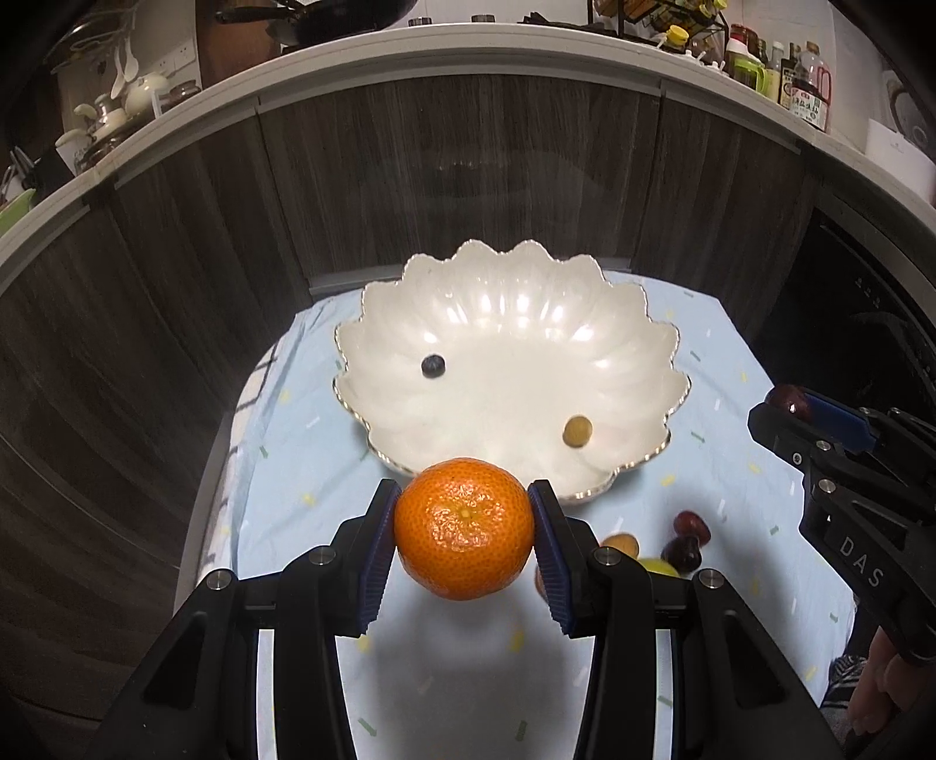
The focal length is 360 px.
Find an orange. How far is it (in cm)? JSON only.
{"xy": [463, 521], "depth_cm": 9.4}
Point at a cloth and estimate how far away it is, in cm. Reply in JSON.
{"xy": [485, 676], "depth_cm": 17.2}
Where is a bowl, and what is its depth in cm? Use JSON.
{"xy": [541, 344], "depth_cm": 35.1}
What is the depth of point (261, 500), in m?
0.248
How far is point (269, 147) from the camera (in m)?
0.374
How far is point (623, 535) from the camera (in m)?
0.211
